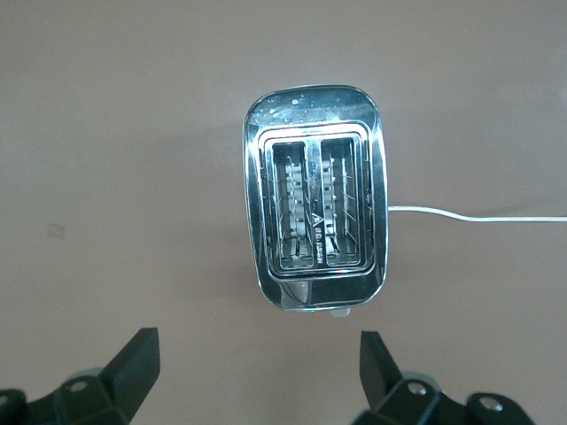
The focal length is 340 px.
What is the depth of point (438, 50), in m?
0.520
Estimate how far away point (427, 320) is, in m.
0.580
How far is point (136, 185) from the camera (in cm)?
56.1
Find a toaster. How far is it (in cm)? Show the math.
Pixel: (314, 197)
Edge pixels: (309, 86), (323, 309)
Span in the image = sqrt((323 - 309)^2 + (309 - 86)^2) = 223 px
True span ≈ 24.7 cm
Distance = focal length * true span / span in the image = 340 * 24.7 / 223 = 37.7 cm
